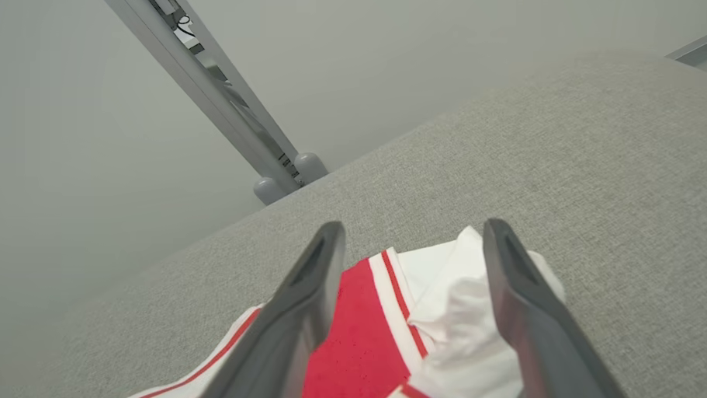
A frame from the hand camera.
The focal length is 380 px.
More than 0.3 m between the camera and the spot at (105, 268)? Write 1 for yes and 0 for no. 1
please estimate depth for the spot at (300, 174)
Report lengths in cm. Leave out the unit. 63.2
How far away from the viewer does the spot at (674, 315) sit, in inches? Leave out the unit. 5.5
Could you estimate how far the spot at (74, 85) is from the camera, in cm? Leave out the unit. 49.7
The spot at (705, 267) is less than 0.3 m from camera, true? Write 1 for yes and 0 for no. 1
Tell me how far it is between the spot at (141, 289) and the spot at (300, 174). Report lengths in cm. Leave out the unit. 32.4
